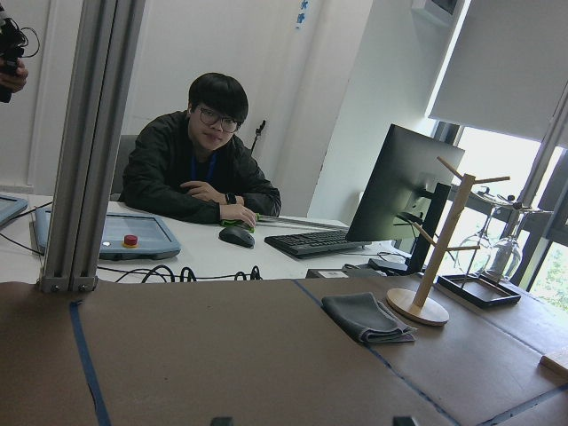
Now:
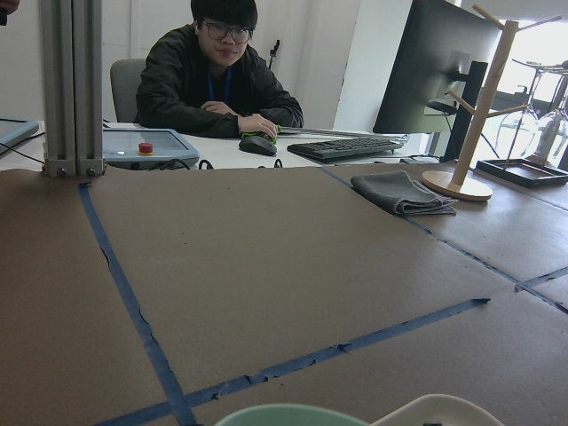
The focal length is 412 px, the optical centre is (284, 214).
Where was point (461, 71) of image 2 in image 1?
[427, 189]
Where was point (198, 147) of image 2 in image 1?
[180, 238]
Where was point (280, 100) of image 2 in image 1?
[261, 188]
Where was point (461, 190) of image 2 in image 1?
[420, 313]
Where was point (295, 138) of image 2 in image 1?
[273, 226]
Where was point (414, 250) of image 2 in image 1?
[373, 389]
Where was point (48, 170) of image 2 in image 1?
[42, 286]
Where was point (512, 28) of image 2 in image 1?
[469, 181]
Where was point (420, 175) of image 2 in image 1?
[385, 292]
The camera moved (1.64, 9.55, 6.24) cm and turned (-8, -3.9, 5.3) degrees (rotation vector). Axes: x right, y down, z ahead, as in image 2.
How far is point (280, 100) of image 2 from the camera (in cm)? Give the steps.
Match in image 1: (261, 188)
Lens distortion: small
With the camera's turn undone = (261, 188) rotated by (8, 3.9, -5.3) degrees = (284, 130)
Disparity in y = 130 - 100 = 30 px
Pixels from centre = 130 - 214 = -84 px
Depth = (focal length * move down - pixels from centre * move ahead) / disparity = (412 * 9.55 - (-84) * 6.24) / 30 = (3934.6 - (-524.16)) / 30 = 4458.76 / 30 = 148.6 cm
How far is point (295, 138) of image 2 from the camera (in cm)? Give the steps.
Match in image 1: (273, 226)
Lens distortion: small
With the camera's turn undone = (273, 226) rotated by (8, 3.9, -5.3) degrees = (300, 168)
Disparity in y = 168 - 138 = 30 px
Pixels from centre = 168 - 214 = -46 px
Depth = (focal length * move down - pixels from centre * move ahead) / disparity = (412 * 9.55 - (-46) * 6.24) / 30 = (3934.6 - (-287.04)) / 30 = 4221.64 / 30 = 140.7 cm
